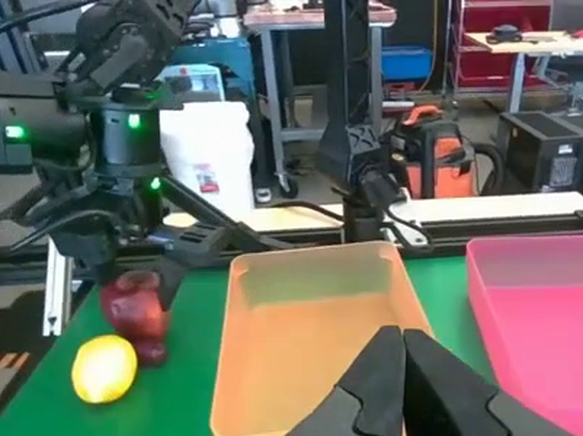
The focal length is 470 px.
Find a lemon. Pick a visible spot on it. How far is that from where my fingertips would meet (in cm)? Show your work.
Where the fingertips would meet: pixel (407, 345), depth: about 10.9 cm
Lemon: pixel (105, 358), depth: about 42.7 cm
Forward = object depth - fingertip depth = 42.7 - 10.9 = 31.8 cm
Right of the fingertips: about -24.4 cm
Down from the fingertips: about 6.7 cm
Distance = sqrt(forward^2 + right^2 + down^2) = sqrt(31.8^2 + (-24.4)^2 + 6.7^2) = 40.6 cm
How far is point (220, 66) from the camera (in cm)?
243.7
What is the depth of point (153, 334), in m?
0.479
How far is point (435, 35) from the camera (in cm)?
378.2
